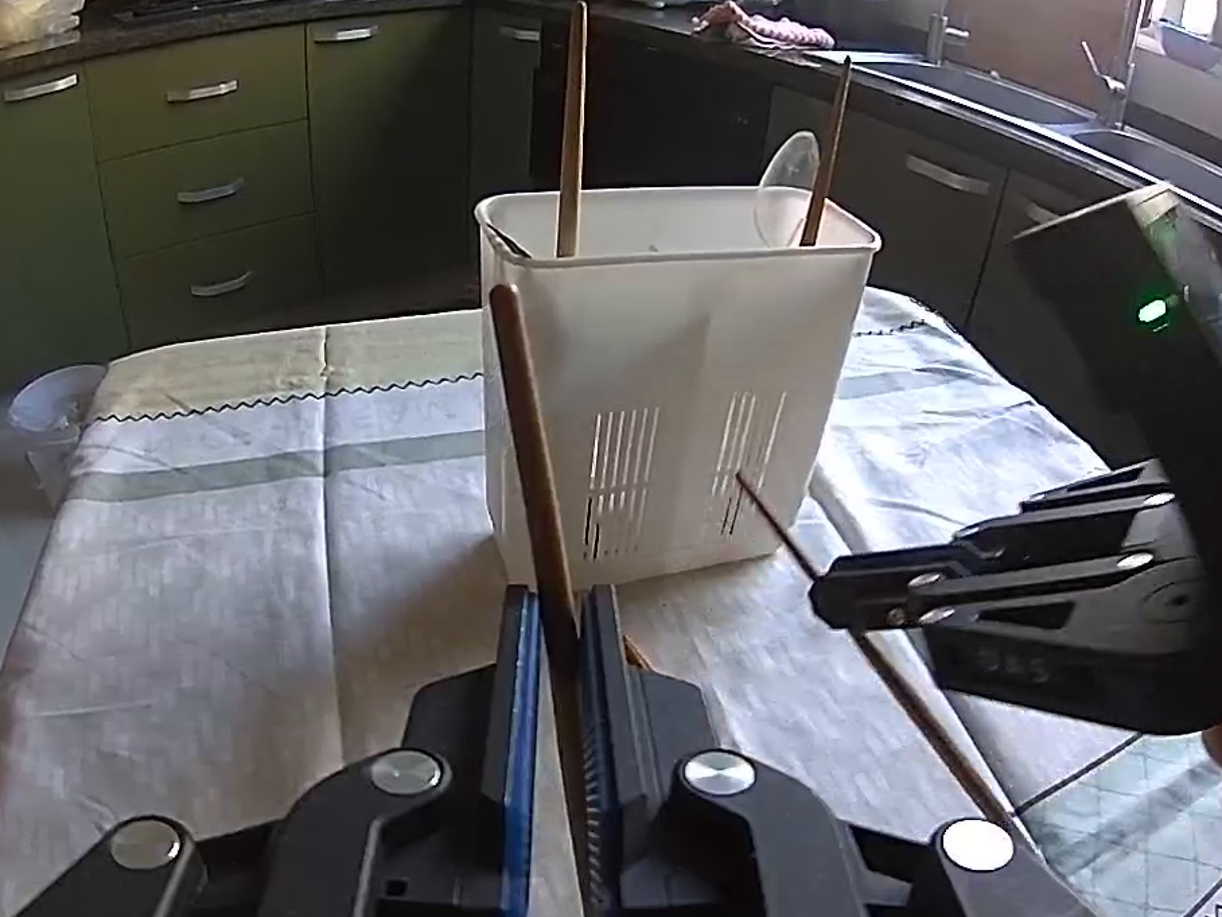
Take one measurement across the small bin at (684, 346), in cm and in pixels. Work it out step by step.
True span ≈ 16.2 cm
Opposite edges: (674, 188), (701, 566)
Apparent span = sqrt((701 - 674)^2 + (566 - 188)^2) = 379 px
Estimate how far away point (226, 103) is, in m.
1.52
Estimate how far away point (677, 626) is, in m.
0.34
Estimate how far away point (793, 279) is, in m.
0.28
